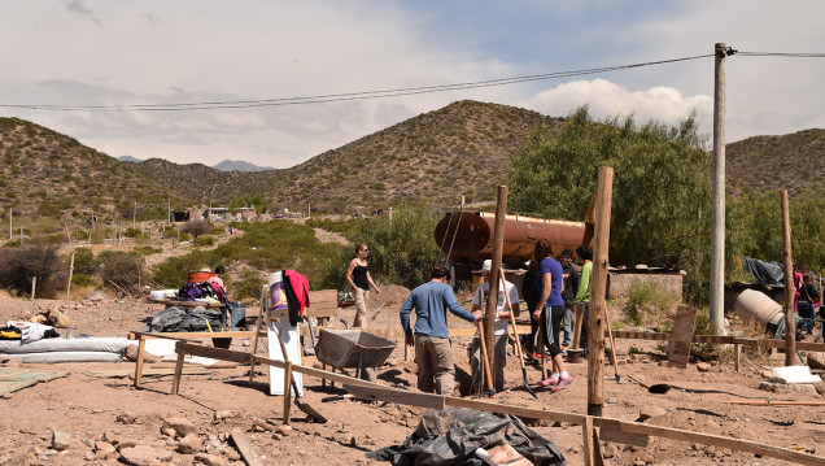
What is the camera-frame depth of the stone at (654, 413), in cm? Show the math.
Opposite edges: (638, 418), (666, 410)
Physical span across the line of sight ≈ 29.5 cm
Span in pixels = √((666 - 638)² + (418 - 410)²) = 29 px
Focal length ≈ 740 px
Distance from the camera = focal length · physical span / span in pixels = 740 · 29.5 / 29 = 752.8 cm
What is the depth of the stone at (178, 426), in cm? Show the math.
Opposite edges: (163, 419), (195, 432)
Physical span across the line of sight ≈ 30.2 cm
Span in pixels = √((195 - 163)² + (432 - 419)²) = 35 px
Distance from the camera = focal length · physical span / span in pixels = 740 · 30.2 / 35 = 638.5 cm
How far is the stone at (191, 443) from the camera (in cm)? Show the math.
Opposite edges: (177, 443), (203, 443)
Physical span across the line of sight ≈ 20.4 cm
Span in pixels = 203 - 177 = 26 px
Distance from the camera = focal length · physical span / span in pixels = 740 · 20.4 / 26 = 580.6 cm
